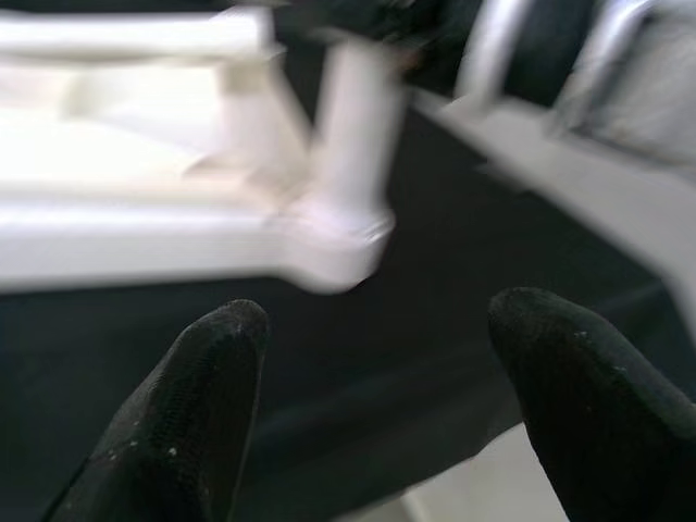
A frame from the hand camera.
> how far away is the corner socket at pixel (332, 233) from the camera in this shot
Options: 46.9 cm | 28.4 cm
28.4 cm
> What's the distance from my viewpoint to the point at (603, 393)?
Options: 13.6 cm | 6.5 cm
6.5 cm
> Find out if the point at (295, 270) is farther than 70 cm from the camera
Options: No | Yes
No
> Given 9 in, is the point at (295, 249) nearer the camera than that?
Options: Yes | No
No
